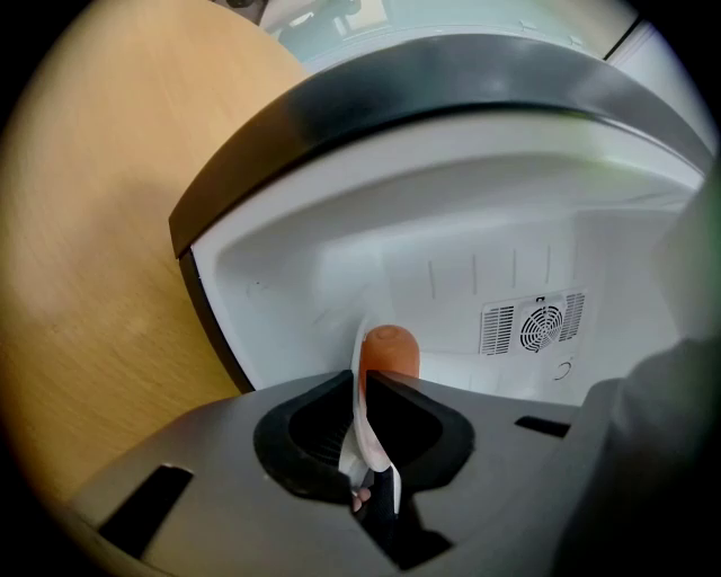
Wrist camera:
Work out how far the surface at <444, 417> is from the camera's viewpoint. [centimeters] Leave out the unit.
5.4
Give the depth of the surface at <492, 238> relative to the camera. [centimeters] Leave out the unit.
18.6
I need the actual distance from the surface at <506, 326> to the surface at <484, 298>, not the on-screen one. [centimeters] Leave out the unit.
6.4
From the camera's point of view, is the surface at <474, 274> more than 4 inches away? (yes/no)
yes
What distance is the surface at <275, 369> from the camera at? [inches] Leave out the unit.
2.9
